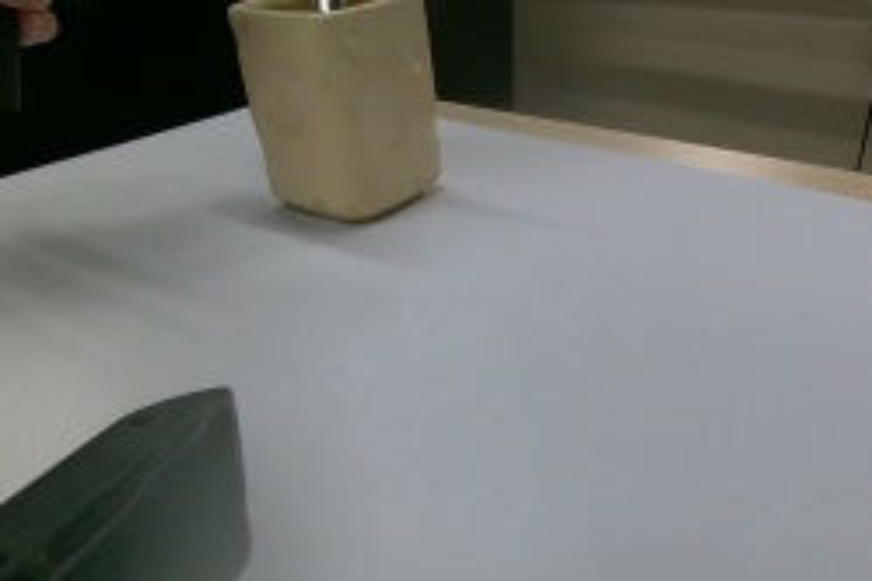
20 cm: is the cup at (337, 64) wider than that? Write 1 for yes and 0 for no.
0
